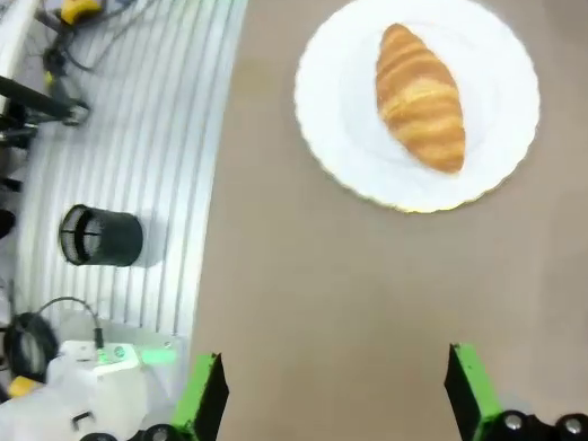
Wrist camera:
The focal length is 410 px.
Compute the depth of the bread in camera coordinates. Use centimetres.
About 30.2 cm
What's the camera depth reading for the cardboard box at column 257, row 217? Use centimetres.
Not in frame
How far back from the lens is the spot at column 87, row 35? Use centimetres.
About 67.2 cm
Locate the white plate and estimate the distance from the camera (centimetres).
column 336, row 91, 36.5 cm
